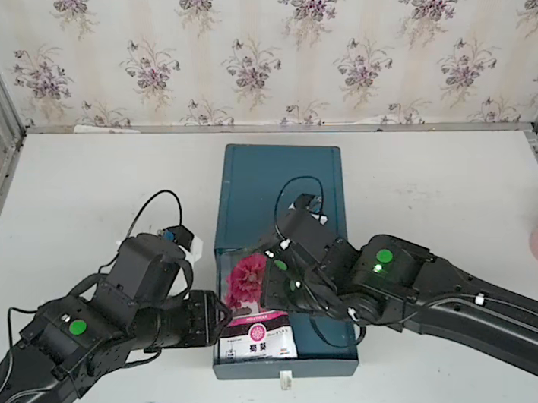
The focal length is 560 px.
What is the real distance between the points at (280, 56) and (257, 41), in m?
0.06
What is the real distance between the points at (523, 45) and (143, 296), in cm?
93.1
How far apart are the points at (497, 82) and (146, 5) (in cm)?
74.5
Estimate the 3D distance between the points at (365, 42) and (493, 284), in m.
0.73
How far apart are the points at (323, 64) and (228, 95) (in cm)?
21.4
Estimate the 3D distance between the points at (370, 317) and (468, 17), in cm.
78.5
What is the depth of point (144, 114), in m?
1.22
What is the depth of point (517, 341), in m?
0.46
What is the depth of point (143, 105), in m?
1.21
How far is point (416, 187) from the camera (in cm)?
112.8
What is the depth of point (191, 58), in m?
1.14
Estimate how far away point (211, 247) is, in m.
0.78
